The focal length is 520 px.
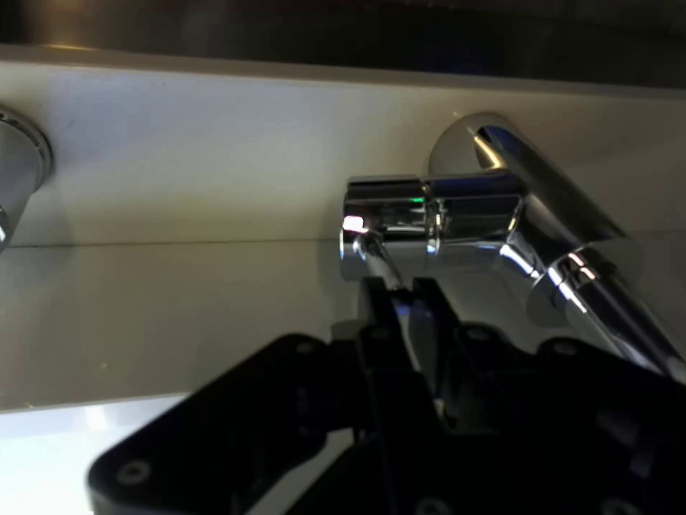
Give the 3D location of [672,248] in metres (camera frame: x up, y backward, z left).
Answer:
(0.006, -0.387, -0.230)

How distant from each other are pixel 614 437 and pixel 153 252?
23.4 centimetres

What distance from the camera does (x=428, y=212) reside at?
0.230 meters

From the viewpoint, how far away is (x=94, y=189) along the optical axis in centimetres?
25.2

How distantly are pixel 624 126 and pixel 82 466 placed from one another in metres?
0.348

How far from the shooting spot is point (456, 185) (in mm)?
237

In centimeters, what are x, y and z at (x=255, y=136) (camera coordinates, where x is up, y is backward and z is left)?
(6.0, -25.9, 4.4)

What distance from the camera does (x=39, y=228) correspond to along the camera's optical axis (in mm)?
258

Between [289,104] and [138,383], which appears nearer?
[138,383]

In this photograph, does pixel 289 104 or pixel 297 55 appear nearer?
pixel 289 104

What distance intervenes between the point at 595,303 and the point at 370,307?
0.110m

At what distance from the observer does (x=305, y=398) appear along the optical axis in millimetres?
117

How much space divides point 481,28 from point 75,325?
0.369 metres

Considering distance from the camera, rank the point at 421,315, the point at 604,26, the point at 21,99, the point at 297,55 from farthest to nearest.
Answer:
1. the point at 604,26
2. the point at 297,55
3. the point at 21,99
4. the point at 421,315

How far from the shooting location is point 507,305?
30.4 centimetres

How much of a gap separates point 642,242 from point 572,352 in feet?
1.004

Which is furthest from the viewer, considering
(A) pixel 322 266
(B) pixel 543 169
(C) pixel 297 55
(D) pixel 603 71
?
(D) pixel 603 71

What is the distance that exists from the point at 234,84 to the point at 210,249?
9.4 cm

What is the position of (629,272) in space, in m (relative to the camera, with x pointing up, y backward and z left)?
(-0.006, -0.222, -0.115)

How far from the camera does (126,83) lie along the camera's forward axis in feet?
0.735

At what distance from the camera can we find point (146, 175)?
256 mm

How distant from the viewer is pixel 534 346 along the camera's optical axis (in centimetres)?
28.3

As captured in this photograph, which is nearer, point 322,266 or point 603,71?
point 322,266
